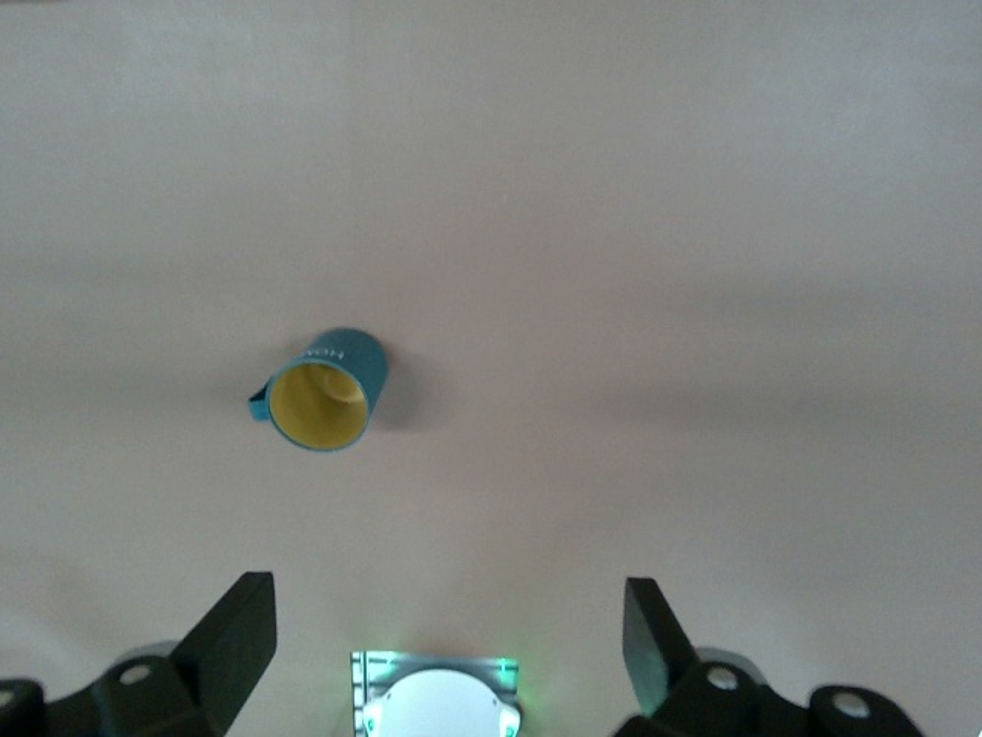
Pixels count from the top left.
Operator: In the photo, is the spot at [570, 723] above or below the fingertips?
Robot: Below.
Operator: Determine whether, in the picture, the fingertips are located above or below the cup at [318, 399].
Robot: Below.
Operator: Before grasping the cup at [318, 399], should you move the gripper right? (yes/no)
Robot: No.
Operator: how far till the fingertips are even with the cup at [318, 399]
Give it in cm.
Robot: 38.7 centimeters.
